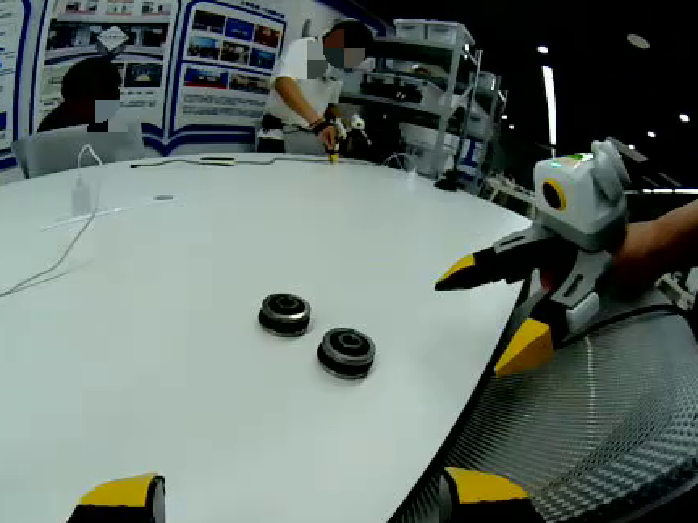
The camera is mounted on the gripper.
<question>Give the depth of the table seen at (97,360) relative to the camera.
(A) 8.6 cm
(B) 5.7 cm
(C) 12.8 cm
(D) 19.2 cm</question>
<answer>(D) 19.2 cm</answer>
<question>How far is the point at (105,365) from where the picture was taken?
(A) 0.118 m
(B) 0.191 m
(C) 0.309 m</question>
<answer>(B) 0.191 m</answer>
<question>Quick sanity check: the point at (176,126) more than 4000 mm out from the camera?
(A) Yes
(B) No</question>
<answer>(B) No</answer>
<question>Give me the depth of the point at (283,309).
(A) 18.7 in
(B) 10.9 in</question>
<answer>(B) 10.9 in</answer>
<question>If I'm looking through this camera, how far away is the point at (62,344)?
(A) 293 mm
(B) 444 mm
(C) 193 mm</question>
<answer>(C) 193 mm</answer>
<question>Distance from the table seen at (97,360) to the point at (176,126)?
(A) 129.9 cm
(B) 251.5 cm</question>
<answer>(B) 251.5 cm</answer>
